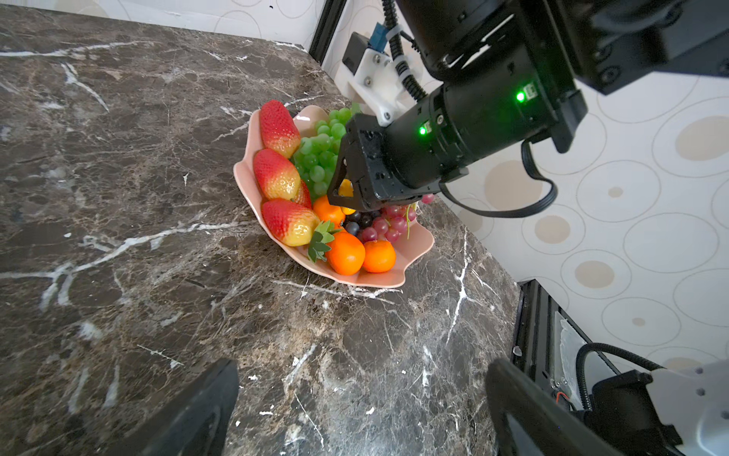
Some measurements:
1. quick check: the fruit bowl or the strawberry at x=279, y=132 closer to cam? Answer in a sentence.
The strawberry sits closer.
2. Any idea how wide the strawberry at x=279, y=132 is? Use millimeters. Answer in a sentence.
It measures about 38 millimetres.
